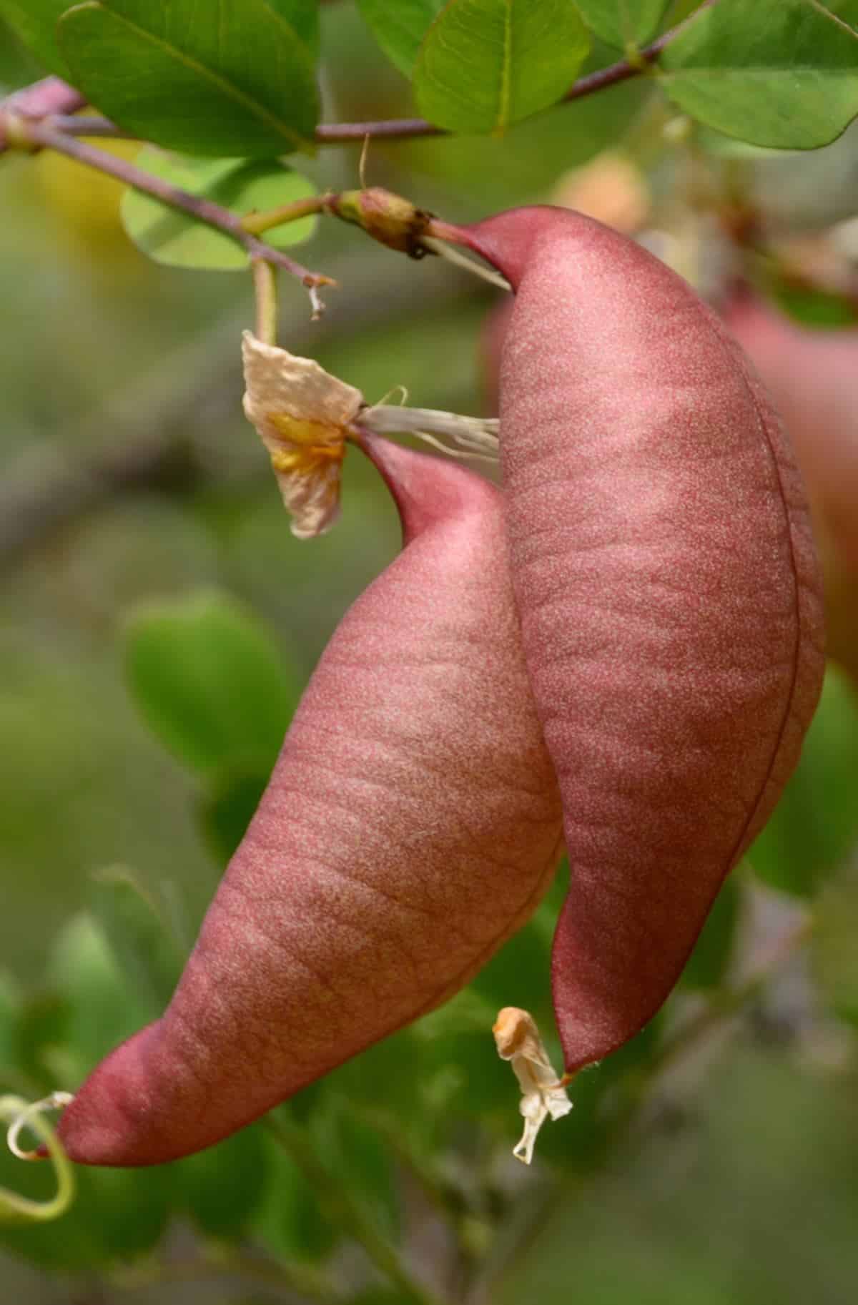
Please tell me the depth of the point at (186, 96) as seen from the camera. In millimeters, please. 193 millimeters from the camera.
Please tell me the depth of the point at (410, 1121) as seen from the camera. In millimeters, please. 239 millimeters from the camera.
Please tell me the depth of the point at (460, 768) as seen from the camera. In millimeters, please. 166 millimeters from the camera.
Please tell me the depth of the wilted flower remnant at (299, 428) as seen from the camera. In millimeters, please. 182 millimeters from the camera.
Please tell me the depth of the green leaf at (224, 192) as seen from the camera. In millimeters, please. 201 millimeters from the camera.
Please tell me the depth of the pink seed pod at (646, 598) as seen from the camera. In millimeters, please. 160 millimeters from the camera.
